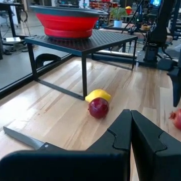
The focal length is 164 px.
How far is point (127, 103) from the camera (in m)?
0.453
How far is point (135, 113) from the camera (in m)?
0.097
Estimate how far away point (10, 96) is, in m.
0.444
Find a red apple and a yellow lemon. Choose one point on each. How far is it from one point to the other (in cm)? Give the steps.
Red apple: at (99, 107), depth ≈ 36.5 cm
Yellow lemon: at (98, 94), depth ≈ 41.3 cm
Offset in the image plane ≈ 2.9 cm
Depth offset = 41.3 - 36.5 = 4.8 cm
Straight-line distance = sqrt(offset in the image plane^2 + depth offset^2) = sqrt(2.9^2 + 4.8^2) = 5.6 cm
